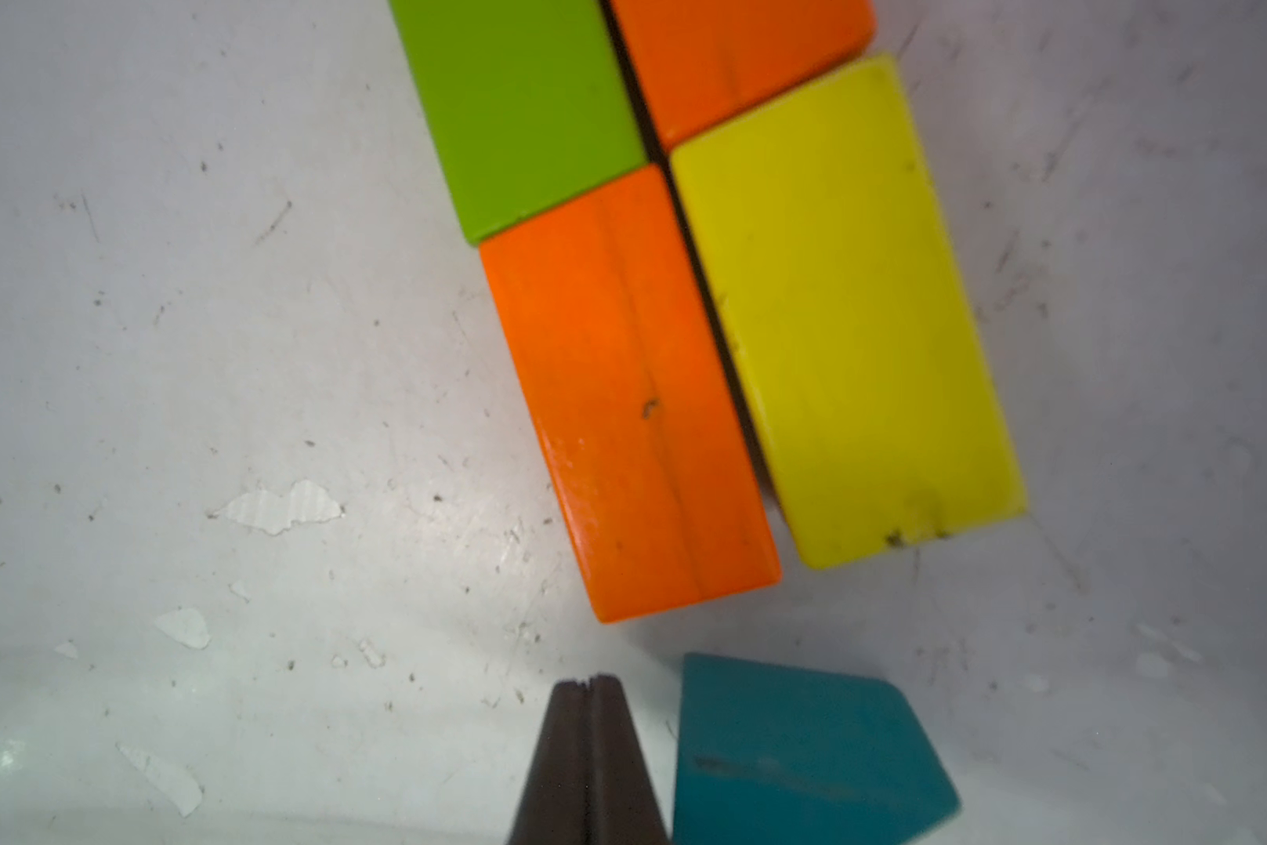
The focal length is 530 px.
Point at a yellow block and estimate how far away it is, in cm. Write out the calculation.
Position in the image: (807, 194)
Endpoints: (778, 98), (913, 541)
Apparent size = sqrt((913 - 778)^2 + (541 - 98)^2) = 463 px
Physical size ≈ 5.9 cm
Distance from the camera = focal length * physical size / apparent size = 530 * 5.9 / 463 = 6.8 cm
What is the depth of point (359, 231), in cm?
11.8
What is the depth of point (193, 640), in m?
0.144
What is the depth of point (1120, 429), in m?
0.091
